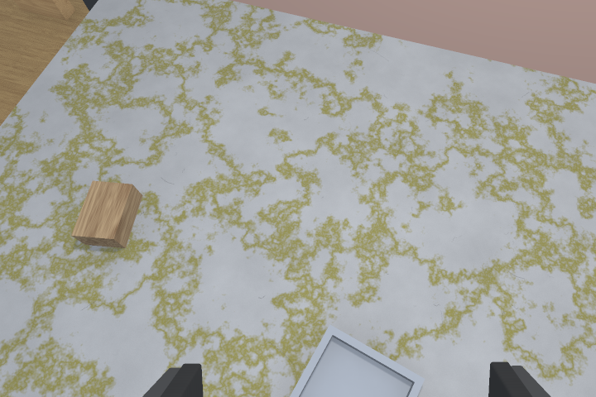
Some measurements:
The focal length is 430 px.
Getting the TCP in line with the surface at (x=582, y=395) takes 21.1 cm right and 15.9 cm down.
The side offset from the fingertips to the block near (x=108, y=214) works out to 23.0 cm left.
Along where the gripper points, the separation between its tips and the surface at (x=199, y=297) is 27.9 cm.
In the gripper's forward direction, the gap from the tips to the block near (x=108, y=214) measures 29.7 cm.
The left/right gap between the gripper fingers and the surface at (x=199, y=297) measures 14.0 cm left.
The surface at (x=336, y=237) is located 31.9 cm from the end effector's fingertips.
